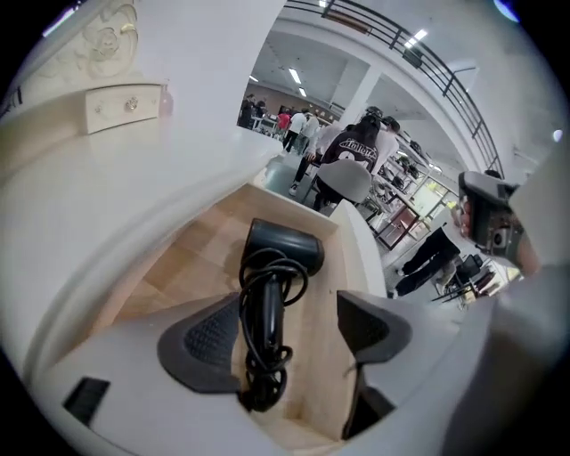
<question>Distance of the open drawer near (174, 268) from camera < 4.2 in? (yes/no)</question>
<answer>No</answer>
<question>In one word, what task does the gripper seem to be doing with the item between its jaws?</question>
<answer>Storing</answer>
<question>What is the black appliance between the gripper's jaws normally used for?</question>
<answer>It is normally used for drying hair.</answer>
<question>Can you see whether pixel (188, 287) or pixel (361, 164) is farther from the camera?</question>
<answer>pixel (361, 164)</answer>
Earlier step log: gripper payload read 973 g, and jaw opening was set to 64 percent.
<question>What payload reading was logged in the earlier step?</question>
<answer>973 g</answer>
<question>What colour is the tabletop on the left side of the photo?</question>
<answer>The tabletop is white.</answer>
